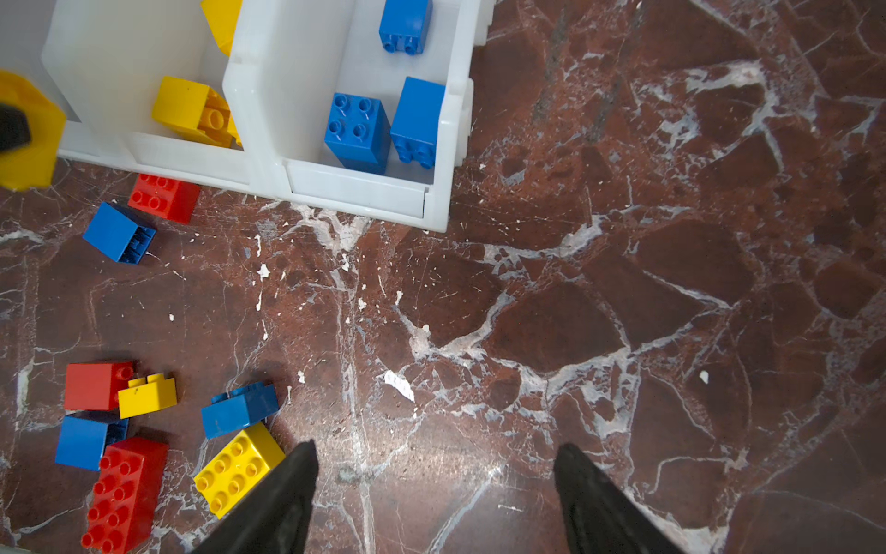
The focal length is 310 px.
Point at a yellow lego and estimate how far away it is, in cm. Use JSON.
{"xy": [250, 454], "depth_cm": 21.1}
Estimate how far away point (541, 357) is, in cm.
21.5
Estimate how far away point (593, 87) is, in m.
0.23
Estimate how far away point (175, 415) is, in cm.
24.0
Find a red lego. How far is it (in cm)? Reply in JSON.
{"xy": [134, 460], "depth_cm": 22.1}
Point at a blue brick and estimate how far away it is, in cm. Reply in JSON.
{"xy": [118, 233], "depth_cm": 24.2}
